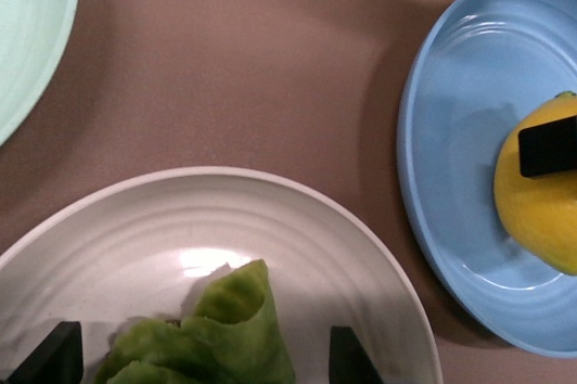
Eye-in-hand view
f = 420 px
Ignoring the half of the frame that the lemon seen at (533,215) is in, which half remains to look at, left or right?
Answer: left
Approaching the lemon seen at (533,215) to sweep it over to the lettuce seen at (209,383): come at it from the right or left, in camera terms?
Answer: right
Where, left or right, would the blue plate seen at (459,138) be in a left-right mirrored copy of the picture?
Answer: left
